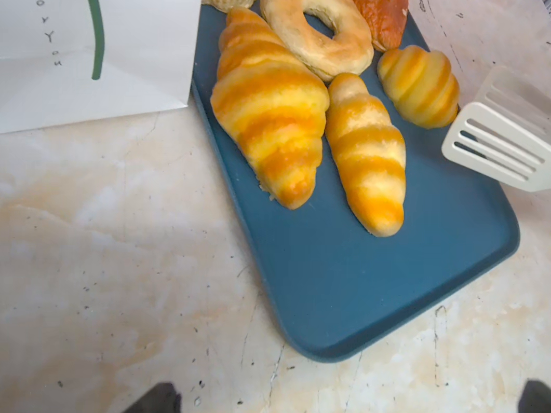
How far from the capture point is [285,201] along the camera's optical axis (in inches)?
9.58

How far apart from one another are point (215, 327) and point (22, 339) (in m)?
0.086

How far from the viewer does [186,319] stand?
0.216m

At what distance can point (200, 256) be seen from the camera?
23.1 centimetres

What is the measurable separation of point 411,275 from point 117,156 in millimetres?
219

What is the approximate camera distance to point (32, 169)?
0.224m

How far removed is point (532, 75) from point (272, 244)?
50.0 centimetres

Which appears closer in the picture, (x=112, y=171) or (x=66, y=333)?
(x=66, y=333)

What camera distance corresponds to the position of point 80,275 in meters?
0.210

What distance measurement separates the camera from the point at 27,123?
22.4 centimetres

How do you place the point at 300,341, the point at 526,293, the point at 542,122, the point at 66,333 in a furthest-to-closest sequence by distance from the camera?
1. the point at 526,293
2. the point at 542,122
3. the point at 300,341
4. the point at 66,333

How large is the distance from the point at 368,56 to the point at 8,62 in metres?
0.246

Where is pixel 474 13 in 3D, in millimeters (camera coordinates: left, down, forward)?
(-297, -271, 473)

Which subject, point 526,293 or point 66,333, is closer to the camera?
point 66,333

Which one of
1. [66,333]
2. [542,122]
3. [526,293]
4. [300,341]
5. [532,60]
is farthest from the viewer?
[532,60]

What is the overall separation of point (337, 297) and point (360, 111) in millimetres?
132

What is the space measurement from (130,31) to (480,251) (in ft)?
1.007

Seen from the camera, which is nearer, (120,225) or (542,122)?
(120,225)

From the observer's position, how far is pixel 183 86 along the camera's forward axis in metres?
0.242

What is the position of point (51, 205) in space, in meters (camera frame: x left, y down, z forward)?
(0.117, -0.001, 0.219)

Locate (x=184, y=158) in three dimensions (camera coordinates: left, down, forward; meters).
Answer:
(0.057, -0.030, 0.252)

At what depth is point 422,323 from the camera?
0.258 m

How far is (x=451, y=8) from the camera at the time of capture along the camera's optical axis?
45.6 cm
